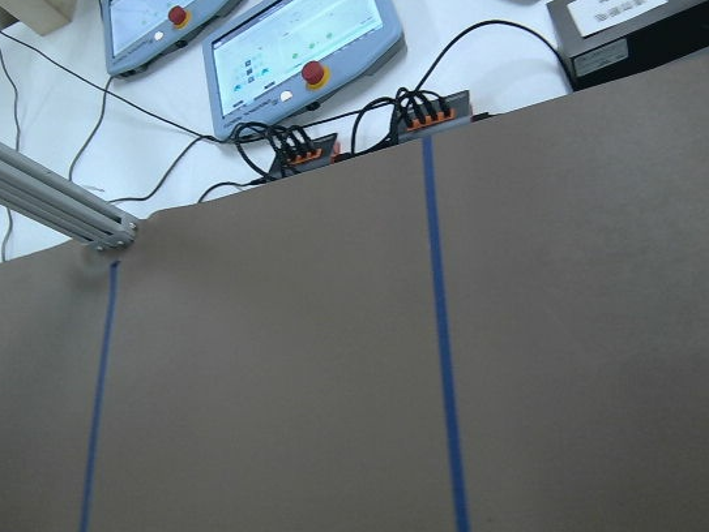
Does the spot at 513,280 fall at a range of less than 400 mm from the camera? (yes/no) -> No.
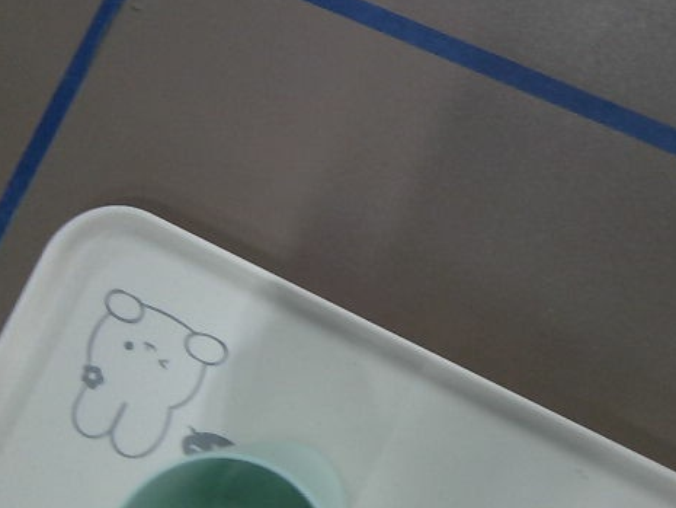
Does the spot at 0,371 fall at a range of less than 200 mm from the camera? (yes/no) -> No.
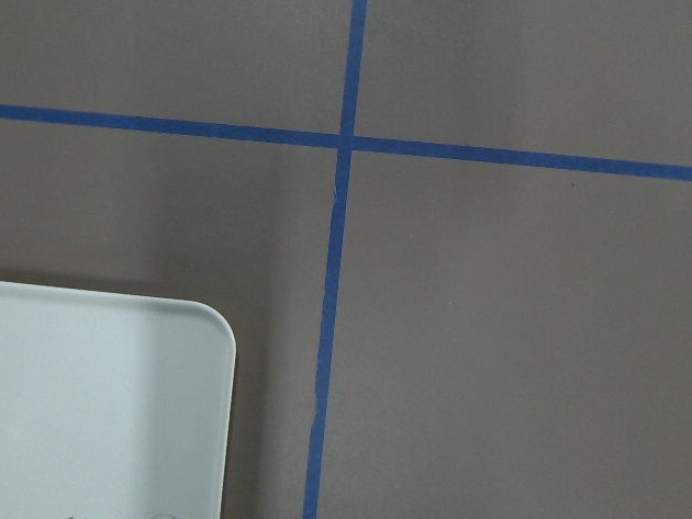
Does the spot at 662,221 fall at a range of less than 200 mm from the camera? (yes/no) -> No.
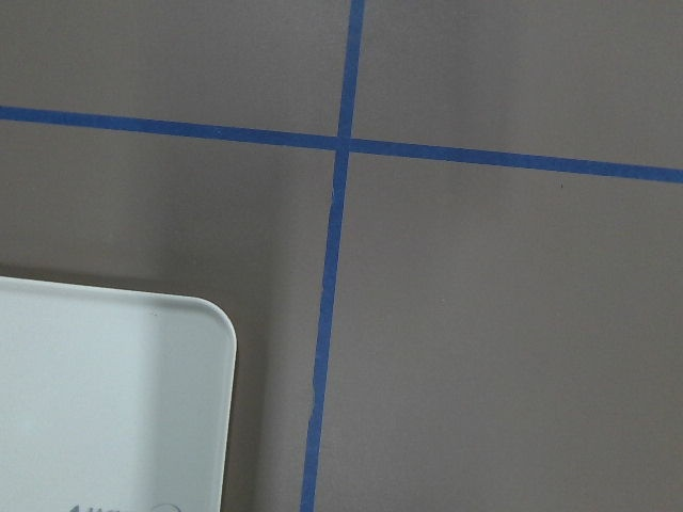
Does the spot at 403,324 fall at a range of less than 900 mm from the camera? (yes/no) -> Yes.
